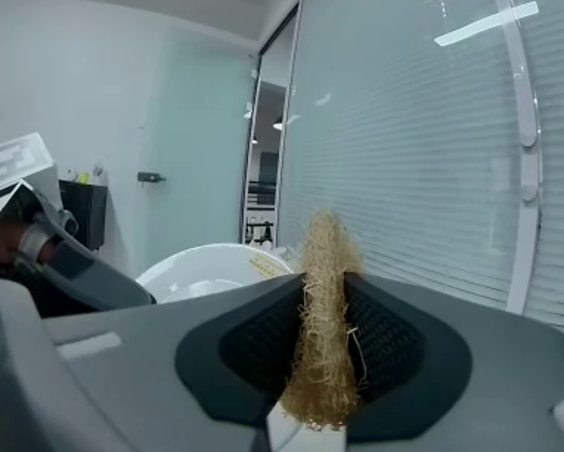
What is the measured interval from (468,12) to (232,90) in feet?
6.51

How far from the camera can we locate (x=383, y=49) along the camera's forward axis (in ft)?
1.66

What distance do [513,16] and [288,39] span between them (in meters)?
1.76

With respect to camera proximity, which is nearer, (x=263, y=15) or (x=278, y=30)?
(x=278, y=30)

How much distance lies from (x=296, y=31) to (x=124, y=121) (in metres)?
1.52

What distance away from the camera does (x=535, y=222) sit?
0.774ft

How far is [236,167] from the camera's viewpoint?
2029 mm

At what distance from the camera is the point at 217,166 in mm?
1958

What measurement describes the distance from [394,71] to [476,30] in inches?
10.23

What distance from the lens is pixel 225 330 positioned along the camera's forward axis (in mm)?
67

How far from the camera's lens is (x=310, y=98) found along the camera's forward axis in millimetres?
915

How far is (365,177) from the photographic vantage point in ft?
2.11

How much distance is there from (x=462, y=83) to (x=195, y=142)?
6.392 feet

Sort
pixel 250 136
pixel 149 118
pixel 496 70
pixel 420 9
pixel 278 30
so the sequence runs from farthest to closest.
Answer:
pixel 250 136 → pixel 149 118 → pixel 278 30 → pixel 420 9 → pixel 496 70

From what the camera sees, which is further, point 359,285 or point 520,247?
point 520,247

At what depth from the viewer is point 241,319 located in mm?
72

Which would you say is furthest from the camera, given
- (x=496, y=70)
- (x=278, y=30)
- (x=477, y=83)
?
(x=278, y=30)

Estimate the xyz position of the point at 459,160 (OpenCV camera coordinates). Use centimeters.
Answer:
(38.0, -12.4, 36.9)

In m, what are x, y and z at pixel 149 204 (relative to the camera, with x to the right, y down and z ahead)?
(-1.102, -0.131, 1.809)

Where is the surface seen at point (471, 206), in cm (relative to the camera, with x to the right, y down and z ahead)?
(38.7, -2.0, 36.1)

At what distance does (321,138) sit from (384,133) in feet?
1.13

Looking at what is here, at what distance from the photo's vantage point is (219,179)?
1.99 meters

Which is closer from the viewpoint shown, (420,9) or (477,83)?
(477,83)
